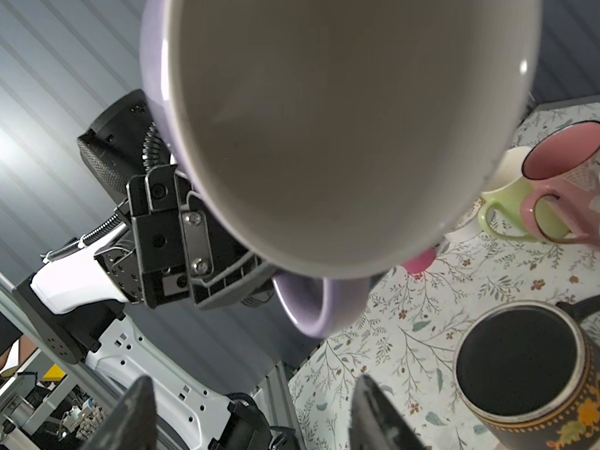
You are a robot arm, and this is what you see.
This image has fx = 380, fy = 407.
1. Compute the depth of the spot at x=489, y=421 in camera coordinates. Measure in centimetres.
around 31.7 centimetres
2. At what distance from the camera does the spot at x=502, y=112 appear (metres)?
around 0.093 metres
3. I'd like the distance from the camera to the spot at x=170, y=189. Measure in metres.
around 0.178 metres
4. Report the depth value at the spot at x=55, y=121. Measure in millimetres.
around 699 millimetres
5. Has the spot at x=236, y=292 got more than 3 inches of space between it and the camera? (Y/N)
Y
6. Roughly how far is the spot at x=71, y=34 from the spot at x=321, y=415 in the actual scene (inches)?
around 31.4 inches
